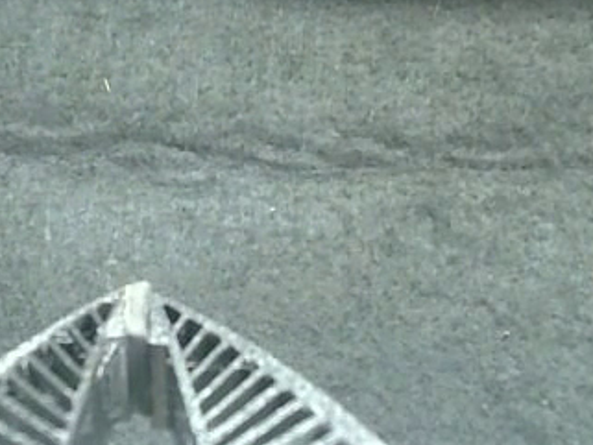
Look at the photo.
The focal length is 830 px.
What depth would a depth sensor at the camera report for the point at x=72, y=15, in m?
Approx. 0.180 metres
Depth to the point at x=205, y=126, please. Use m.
Approx. 0.169 metres
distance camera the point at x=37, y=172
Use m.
Approx. 0.164 metres
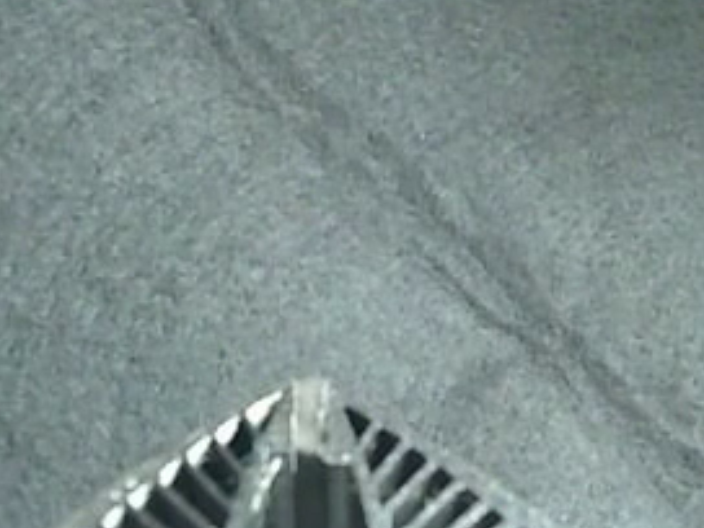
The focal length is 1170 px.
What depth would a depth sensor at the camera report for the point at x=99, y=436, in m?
Approx. 0.156 metres
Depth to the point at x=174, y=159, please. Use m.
Approx. 0.179 metres
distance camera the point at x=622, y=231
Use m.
Approx. 0.197 metres
